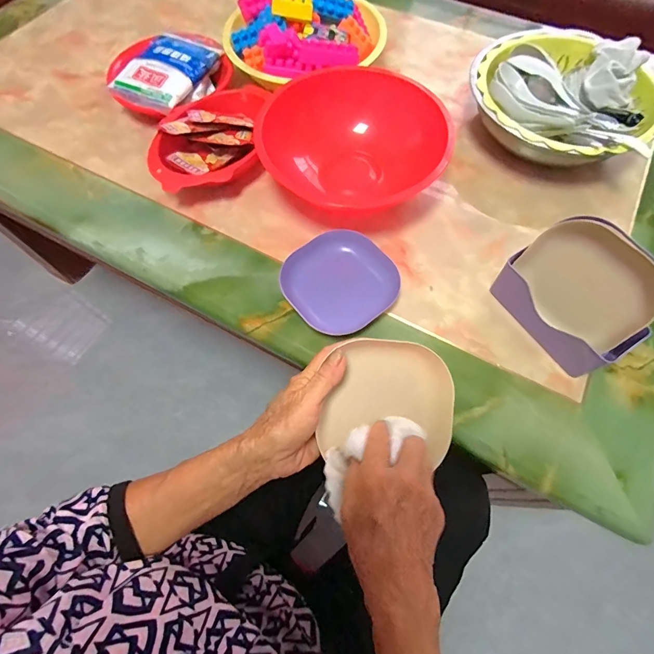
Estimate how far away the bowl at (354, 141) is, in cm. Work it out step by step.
Endpoints: (254, 141), (454, 141)
True size: about 28.3 cm
Apparent size = 454 - 254 = 200 px
Focal length: about 380 px
Depth = focal length * true size / apparent size = 380 * 28.3 / 200 = 53.8 cm
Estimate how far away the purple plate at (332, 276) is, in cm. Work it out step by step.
Endpoints: (299, 315), (379, 248)
True size: about 12.7 cm
Apparent size = sqrt((379 - 299)^2 + (315 - 248)^2) = 104 px
Depth = focal length * true size / apparent size = 380 * 12.7 / 104 = 46.4 cm
